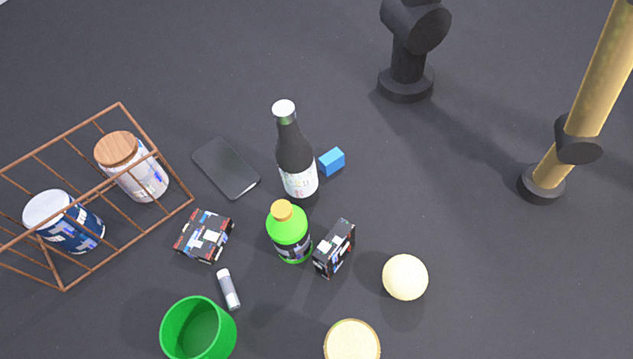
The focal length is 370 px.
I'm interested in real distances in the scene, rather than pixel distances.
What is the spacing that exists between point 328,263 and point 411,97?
41.0cm

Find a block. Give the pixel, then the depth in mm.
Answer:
[332, 161], 681 mm

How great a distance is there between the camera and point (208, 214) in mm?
655

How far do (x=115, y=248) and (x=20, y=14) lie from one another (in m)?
0.95

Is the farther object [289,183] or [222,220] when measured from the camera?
[222,220]

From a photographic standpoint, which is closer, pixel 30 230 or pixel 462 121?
pixel 30 230

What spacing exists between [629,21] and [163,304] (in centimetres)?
70.6

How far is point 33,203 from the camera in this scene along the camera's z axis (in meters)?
0.60

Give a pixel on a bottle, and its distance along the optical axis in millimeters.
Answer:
(289,232), 534 millimeters

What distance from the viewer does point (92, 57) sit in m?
0.98

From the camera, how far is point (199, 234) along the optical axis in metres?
0.64

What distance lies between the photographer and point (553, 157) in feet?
1.84

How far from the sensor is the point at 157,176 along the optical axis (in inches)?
27.10

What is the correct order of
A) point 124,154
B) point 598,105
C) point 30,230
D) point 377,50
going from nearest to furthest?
1. point 598,105
2. point 30,230
3. point 124,154
4. point 377,50

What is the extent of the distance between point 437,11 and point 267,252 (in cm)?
50.0

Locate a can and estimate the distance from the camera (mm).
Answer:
(61,224), 592 mm

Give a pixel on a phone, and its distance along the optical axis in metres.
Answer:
(226,168), 0.730 metres

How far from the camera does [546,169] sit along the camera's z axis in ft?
1.92

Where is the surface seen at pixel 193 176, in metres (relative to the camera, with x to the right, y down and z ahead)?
(-0.244, -0.006, 0.737)

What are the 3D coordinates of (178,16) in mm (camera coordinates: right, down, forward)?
(-388, -457, 1042)

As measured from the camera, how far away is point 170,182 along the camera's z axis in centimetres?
73.4
